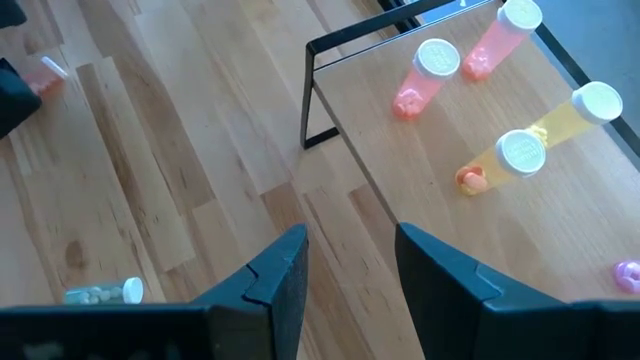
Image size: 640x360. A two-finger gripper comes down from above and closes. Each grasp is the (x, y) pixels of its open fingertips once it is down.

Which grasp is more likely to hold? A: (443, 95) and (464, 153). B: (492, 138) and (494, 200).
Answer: B

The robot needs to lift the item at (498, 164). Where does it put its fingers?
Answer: [[471, 137], [516, 201]]

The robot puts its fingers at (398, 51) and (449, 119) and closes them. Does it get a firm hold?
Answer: Yes

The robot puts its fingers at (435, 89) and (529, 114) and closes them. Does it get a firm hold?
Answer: No

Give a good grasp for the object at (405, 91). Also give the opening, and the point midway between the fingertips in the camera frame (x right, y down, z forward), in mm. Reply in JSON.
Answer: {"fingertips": [[391, 67], [451, 102]], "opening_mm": 49, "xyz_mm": [66, -67, 226]}

